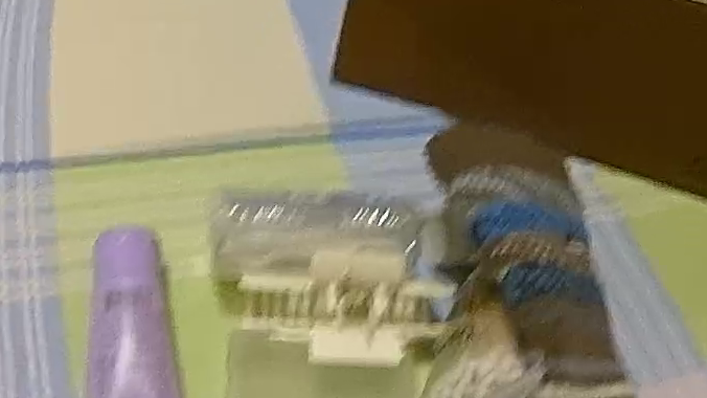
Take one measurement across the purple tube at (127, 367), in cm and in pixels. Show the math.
Real span ≈ 3.5 cm
Edges: (86, 375), (176, 359)
Span in pixels = √((176 - 86)² + (375 - 359)²) = 91 px
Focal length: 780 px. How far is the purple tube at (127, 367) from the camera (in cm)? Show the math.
Distance from the camera = focal length × real span / span in pixels = 780 × 3.5 / 91 = 30.0 cm
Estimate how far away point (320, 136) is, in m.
0.40
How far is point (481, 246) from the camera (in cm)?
30.0
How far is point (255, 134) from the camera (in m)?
0.39
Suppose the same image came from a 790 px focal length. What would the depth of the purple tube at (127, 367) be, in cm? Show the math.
Distance from the camera = focal length × real span / span in pixels = 790 × 3.5 / 91 = 30.4 cm
